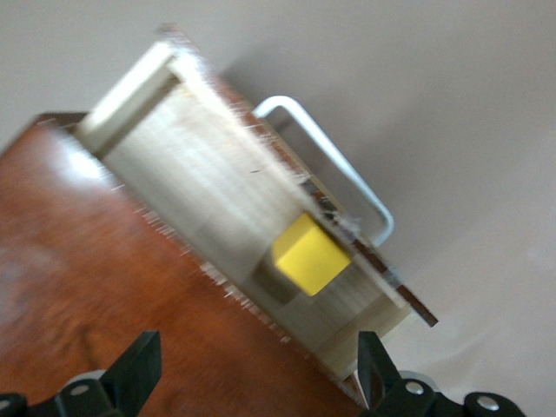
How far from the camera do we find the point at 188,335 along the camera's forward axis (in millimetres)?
259

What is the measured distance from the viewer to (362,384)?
0.14m

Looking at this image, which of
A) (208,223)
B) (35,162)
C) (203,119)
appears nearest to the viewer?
(35,162)

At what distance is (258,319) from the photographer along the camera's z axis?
0.859 ft

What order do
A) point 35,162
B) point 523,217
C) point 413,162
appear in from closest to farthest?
1. point 35,162
2. point 413,162
3. point 523,217

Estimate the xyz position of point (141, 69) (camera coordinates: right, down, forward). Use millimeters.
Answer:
(-95, -98, 228)

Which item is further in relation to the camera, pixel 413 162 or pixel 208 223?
pixel 413 162

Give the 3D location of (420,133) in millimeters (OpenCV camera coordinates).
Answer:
(185, -105, 446)

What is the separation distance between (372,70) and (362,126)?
0.07 m

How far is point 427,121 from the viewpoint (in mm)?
442

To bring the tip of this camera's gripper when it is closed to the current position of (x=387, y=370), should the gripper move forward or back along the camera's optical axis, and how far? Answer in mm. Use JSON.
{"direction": "back", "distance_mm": 49}

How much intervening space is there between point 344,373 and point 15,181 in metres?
0.29

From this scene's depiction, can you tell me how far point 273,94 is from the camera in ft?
1.36

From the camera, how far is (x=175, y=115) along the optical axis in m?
0.27

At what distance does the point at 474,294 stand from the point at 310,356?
0.37 m

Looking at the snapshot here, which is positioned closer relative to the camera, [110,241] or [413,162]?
[110,241]

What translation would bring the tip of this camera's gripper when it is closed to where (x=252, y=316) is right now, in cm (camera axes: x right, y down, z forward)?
(-1.2, 1.9, 9.6)

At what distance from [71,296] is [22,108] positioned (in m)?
0.28

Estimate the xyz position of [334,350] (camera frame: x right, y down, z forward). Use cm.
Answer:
(5.1, 13.3, 32.3)

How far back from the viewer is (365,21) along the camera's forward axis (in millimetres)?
401

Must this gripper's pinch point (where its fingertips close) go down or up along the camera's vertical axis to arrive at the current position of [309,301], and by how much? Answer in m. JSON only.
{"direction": "down", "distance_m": 0.025}

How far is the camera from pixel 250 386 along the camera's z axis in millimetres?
279

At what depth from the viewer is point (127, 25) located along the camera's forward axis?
1.243 feet

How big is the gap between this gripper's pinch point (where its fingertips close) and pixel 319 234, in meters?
0.12

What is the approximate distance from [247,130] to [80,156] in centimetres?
11.0

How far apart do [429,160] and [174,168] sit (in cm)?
34.3

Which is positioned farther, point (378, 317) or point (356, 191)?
point (356, 191)
